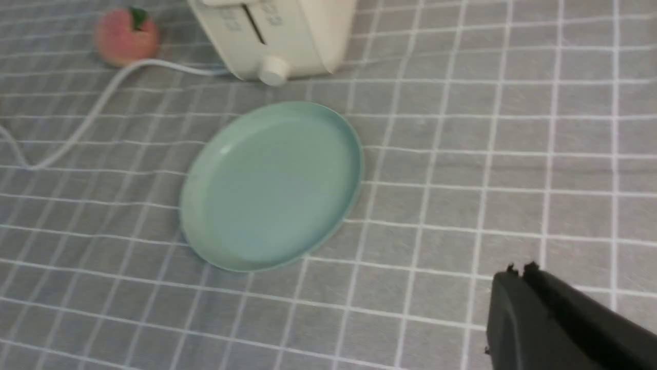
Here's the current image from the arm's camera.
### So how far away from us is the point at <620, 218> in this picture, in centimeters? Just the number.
35.7

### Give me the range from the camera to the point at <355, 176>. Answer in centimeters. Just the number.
43.8

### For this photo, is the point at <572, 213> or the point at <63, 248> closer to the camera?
point at <572, 213>

